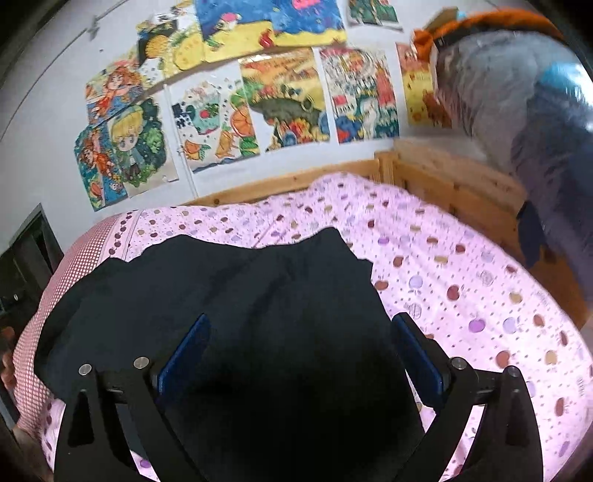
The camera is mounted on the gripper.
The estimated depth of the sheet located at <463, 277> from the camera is 0.222 m.
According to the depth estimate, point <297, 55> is 0.546 m from the camera.
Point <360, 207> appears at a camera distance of 0.428 m.
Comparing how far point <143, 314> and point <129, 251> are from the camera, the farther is point <129, 251>.
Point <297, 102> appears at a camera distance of 0.637 m.
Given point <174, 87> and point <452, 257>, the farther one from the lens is point <174, 87>.
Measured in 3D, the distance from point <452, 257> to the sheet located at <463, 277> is 0.041 m.
